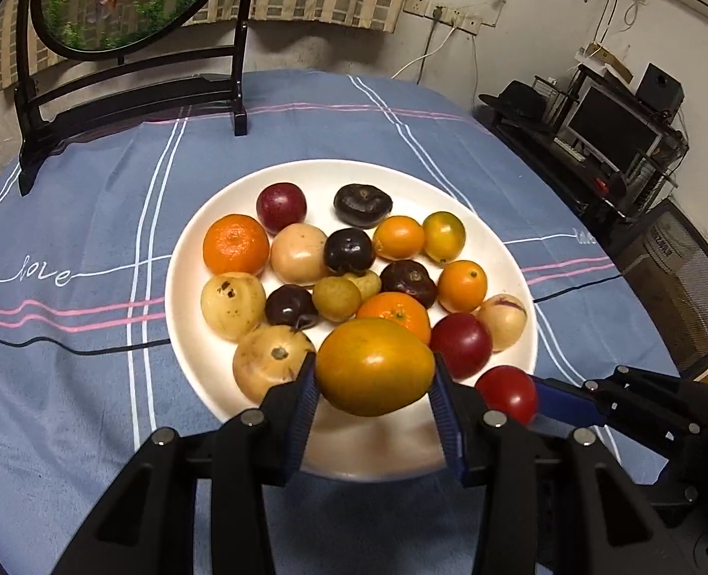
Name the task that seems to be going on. Picking up or placing fruit with a gripper.
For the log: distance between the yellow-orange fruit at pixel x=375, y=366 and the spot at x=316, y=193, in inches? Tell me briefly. Estimated: 8.0 inches.
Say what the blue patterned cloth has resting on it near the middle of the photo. A white plate of assorted fruit is resting on the blue cloth.
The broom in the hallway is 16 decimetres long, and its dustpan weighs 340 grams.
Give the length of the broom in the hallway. The broom in the hallway is 16 decimetres long.
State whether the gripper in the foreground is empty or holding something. The gripper is holding a yellow-orange fruit between its fingers.
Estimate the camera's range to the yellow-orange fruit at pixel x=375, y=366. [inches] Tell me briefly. Estimated at 3.7 inches.
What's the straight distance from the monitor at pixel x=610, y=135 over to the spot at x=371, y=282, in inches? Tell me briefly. 56.9 inches
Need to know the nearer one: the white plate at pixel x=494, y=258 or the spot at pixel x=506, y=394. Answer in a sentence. Pretty sure it's the spot at pixel x=506, y=394.
